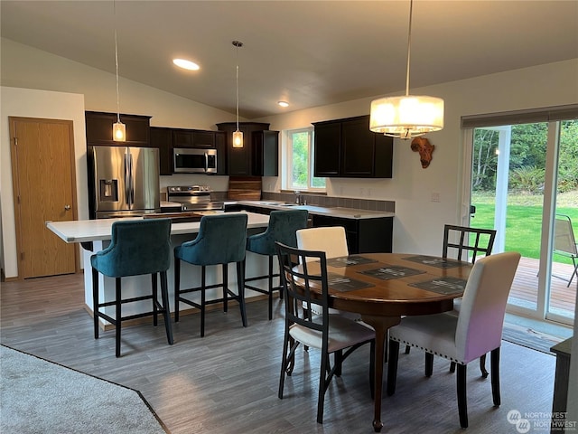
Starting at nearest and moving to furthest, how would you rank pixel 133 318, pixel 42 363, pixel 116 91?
pixel 42 363 → pixel 133 318 → pixel 116 91

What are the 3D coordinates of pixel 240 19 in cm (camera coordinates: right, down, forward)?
(-45, -183, 377)

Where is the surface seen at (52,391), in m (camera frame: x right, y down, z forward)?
(-1.48, 1.10, 2.55)

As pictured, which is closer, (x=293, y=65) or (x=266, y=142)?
(x=293, y=65)

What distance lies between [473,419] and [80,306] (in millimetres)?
3750

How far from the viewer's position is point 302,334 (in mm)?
2424

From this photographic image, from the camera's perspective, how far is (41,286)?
497 centimetres

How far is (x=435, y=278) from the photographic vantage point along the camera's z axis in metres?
2.52

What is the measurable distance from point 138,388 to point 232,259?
1.29 meters

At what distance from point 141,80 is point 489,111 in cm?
513

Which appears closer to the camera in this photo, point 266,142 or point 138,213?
point 138,213

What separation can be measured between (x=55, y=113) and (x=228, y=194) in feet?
10.3

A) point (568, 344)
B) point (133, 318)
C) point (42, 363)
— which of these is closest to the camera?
point (568, 344)

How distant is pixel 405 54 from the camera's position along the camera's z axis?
392 cm

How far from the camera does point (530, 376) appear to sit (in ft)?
9.14

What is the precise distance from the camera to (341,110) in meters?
5.77

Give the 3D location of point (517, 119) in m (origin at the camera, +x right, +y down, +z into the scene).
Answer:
(2.17, -0.92, 3.85)

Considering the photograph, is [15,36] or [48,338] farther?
[15,36]

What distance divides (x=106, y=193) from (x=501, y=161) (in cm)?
489

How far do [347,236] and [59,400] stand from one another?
3.38 meters

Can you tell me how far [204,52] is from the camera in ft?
15.8

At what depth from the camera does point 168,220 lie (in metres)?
3.14

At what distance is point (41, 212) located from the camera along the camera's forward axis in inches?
209
